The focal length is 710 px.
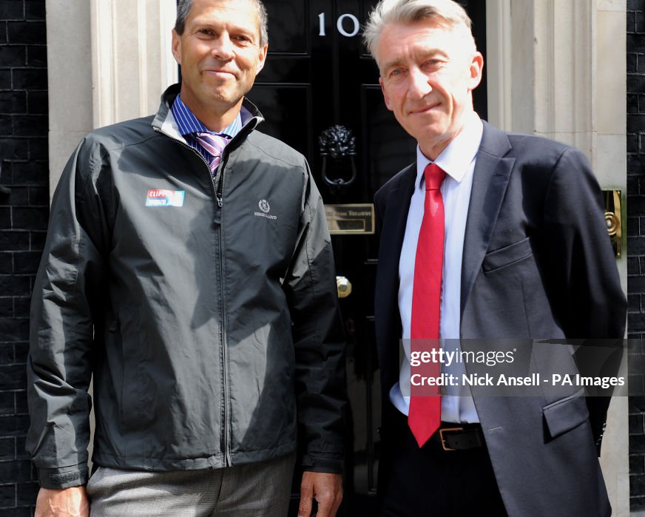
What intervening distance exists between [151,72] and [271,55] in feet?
2.24

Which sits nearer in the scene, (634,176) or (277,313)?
(277,313)

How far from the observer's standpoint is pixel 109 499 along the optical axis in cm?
203

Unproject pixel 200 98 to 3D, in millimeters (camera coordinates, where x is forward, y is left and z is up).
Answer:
(2197, 375, 489)

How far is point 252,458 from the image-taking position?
2084mm

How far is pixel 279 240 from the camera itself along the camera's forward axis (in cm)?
223

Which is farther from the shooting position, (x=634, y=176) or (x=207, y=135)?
(x=634, y=176)

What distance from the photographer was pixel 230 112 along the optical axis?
7.43ft

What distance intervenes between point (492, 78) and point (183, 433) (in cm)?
267

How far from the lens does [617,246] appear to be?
3598 millimetres

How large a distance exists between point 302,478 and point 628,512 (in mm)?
2173

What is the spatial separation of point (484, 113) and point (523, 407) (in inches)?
93.6

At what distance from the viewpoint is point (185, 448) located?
79.6 inches

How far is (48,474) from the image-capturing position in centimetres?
198

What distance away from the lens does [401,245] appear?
220 centimetres

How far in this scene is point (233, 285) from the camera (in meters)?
2.12

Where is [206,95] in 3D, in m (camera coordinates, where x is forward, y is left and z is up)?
(2.17, 0.35, 0.49)

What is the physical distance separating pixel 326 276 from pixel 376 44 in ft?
2.46

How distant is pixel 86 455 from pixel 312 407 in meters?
0.69

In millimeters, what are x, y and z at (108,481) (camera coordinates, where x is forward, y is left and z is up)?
(2031, 610, -636)

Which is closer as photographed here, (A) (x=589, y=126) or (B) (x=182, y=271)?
(B) (x=182, y=271)
